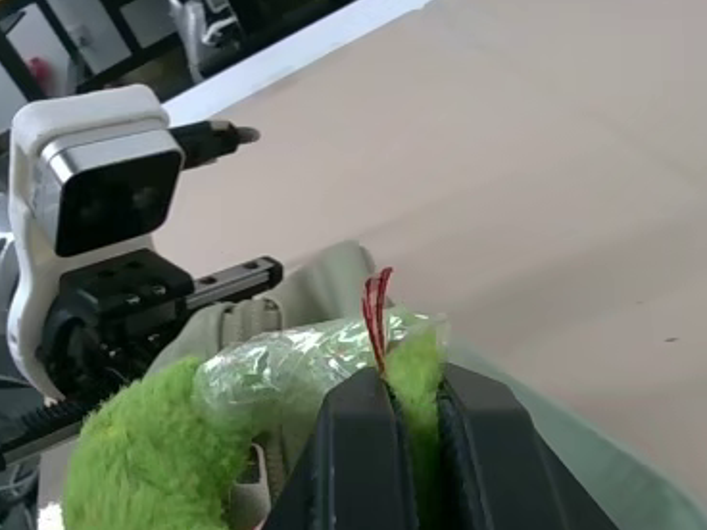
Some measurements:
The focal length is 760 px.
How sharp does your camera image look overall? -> Somewhat soft and slightly blurry.
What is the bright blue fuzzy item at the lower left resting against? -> The fuzzy item is lime green, not blue.
Depth check: is point column 444, row 265 in front of point column 75, row 523 from the camera's point of view? Answer yes or no. -> no
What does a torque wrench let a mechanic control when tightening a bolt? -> The amount of torque applied.
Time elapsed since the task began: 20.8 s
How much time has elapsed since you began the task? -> 20.8 seconds have elapsed since the task began.
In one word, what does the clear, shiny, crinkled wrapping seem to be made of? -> Plastic
